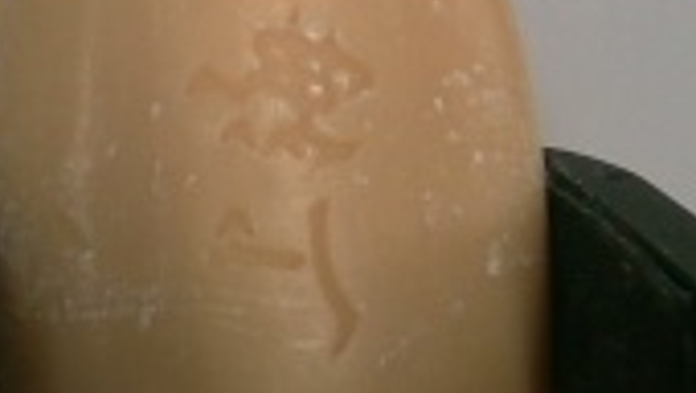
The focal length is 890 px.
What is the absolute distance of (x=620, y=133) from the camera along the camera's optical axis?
195mm

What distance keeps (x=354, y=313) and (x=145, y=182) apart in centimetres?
2.0

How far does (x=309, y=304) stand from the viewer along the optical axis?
7.4cm

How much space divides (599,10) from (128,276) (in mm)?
149

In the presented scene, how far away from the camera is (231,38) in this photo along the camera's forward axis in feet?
0.244

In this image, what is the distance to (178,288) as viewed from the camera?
0.073 metres

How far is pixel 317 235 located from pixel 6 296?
0.029m

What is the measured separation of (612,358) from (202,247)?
0.038m

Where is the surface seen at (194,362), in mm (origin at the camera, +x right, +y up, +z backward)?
(-13, -14, -73)

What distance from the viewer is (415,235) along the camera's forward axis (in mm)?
78

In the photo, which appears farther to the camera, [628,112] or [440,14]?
[628,112]

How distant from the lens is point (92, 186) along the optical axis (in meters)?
0.073

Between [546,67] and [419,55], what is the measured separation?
118mm

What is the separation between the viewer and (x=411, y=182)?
78mm

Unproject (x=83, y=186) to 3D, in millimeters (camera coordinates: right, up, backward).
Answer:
(-22, 1, -73)

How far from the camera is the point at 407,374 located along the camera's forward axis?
7.8 centimetres

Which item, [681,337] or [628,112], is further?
[628,112]

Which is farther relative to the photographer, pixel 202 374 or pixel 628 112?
pixel 628 112

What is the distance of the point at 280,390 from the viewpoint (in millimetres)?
74

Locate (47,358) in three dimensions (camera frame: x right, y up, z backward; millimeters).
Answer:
(-26, -14, -75)
